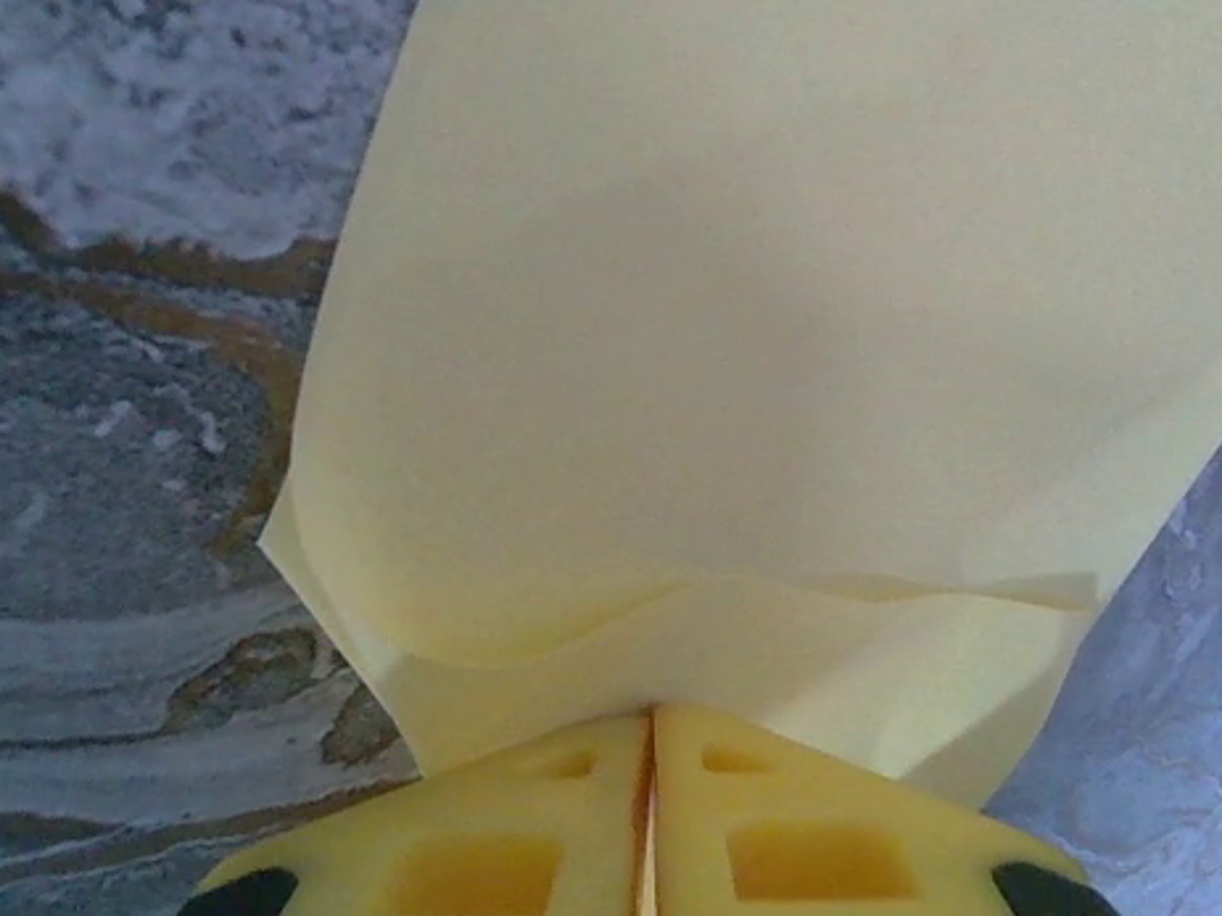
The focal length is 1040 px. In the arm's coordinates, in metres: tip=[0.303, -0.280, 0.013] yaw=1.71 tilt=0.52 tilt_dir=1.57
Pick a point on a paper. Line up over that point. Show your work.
Paper: pixel (888, 133)
Spot straight below the gripper: (636, 762)
Error right in the image ≈ 0.020 m
Error up in the image ≈ 0.055 m
Image right, in the arm's axes = (cos(yaw), sin(yaw)) = (cos(1.71), sin(1.71)) = (-0.139, 0.990)
Image up, in the arm's axes = (-sin(yaw), cos(yaw)) = (-0.990, -0.139)
Move = error right × image right + error up × image up = 0.020 × (-0.139, 0.990) + 0.055 × (-0.990, -0.139) = (-0.057, 0.012) m
New position = tip + move = (0.303, -0.280) + (-0.057, 0.012) = (0.246, -0.268) m
Length of the move = √((-0.057)² + 0.012²) = 0.058 m
Lined up already (within 0.02 m)? 0.058 ≥ 0.02, so no
